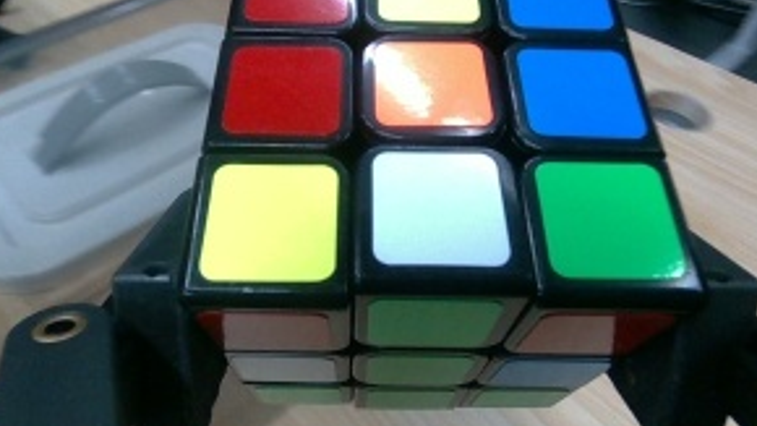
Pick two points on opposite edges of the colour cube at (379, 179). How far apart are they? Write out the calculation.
Actual size: about 5.2 cm
Edges: (198, 172), (673, 191)
Size in the image = sqrt((673 - 198)^2 + (191 - 172)^2) = 475 px
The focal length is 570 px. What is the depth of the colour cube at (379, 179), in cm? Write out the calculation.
Depth = focal length * actual size / size in the image = 570 * 5.2 / 475 = 6.2 cm
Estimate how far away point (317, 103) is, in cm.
6.7
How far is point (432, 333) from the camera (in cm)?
6.5
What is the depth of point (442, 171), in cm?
6.3
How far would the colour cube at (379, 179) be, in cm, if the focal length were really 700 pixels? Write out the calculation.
Depth = focal length * actual size / size in the image = 700 * 5.2 / 475 = 7.7 cm
